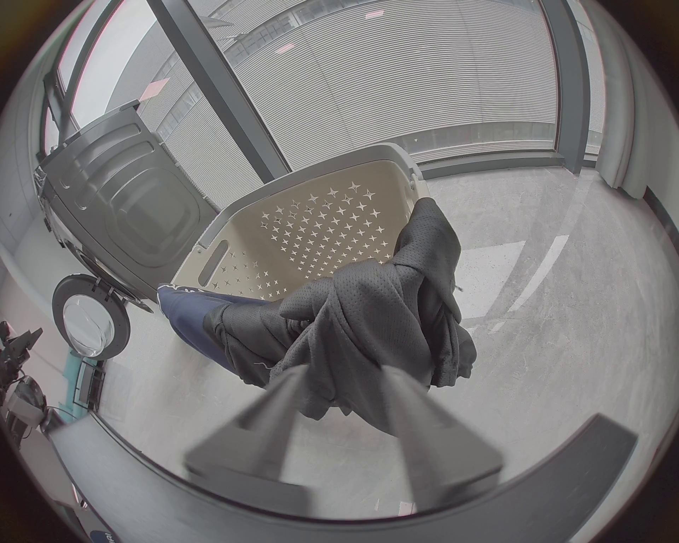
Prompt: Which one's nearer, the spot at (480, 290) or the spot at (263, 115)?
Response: spot at (480, 290)

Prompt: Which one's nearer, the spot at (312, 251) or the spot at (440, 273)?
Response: spot at (440, 273)

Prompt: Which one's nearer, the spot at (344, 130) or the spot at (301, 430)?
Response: spot at (301, 430)

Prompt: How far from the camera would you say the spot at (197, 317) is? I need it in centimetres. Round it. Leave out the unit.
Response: 18

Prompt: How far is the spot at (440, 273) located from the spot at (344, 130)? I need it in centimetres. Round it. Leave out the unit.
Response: 86

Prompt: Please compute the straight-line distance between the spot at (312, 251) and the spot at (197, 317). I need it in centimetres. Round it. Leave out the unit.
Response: 30

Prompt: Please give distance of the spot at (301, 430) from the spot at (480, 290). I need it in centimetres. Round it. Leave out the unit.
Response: 55

